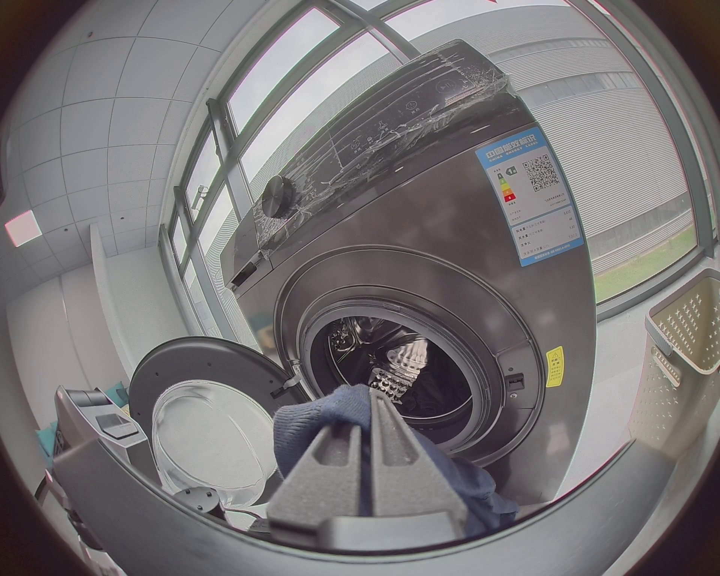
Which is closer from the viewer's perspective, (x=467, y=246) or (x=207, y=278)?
(x=467, y=246)

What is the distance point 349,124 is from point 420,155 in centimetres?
8.9

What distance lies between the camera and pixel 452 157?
14.2cm

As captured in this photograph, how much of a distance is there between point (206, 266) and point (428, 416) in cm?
292.2

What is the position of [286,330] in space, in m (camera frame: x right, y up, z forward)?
(-0.141, -0.082, 0.353)

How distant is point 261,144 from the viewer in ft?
3.991

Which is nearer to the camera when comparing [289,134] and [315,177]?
[315,177]

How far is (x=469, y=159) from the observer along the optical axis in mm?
136

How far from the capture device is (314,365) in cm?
35.5

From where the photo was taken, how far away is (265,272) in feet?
1.031

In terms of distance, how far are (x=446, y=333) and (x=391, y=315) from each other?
65mm

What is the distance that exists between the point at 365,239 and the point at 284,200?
0.399 feet

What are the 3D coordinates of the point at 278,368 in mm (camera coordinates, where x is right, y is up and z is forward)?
(-172, -169, 368)

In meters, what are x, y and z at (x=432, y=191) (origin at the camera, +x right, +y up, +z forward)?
(0.065, 0.088, 0.161)

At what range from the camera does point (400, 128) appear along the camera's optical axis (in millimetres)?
146

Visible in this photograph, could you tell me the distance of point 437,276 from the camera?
0.190 metres

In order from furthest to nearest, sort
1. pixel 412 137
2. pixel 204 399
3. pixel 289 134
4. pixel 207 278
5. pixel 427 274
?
pixel 207 278, pixel 289 134, pixel 204 399, pixel 427 274, pixel 412 137

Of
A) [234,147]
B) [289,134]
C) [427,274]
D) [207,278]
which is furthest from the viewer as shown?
[207,278]

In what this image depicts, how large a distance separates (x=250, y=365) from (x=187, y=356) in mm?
130

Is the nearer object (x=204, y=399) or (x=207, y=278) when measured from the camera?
(x=204, y=399)

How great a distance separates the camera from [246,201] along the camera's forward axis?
1.344 metres

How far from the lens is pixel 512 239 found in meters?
0.141

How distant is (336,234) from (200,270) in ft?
9.675
